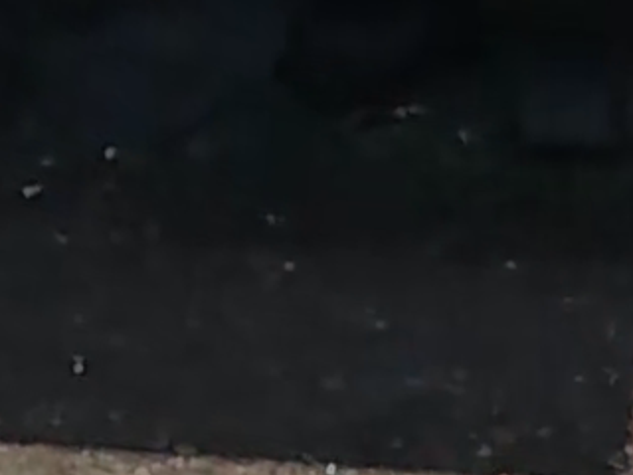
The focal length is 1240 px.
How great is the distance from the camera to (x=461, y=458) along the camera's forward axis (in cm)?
204.7

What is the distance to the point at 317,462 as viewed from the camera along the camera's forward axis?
2.12m

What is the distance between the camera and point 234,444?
2.23m

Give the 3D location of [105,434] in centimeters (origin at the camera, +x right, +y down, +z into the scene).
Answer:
(-36.7, 34.9, 227.1)

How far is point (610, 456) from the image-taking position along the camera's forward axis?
6.634 ft

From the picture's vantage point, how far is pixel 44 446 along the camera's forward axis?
7.163 ft

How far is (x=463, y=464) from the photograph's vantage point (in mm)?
2049

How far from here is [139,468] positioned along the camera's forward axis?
2133 millimetres

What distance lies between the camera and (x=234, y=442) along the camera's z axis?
2229 mm

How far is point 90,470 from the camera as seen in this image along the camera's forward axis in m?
2.12

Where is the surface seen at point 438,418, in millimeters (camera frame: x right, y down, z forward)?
(202, 301, 2053)
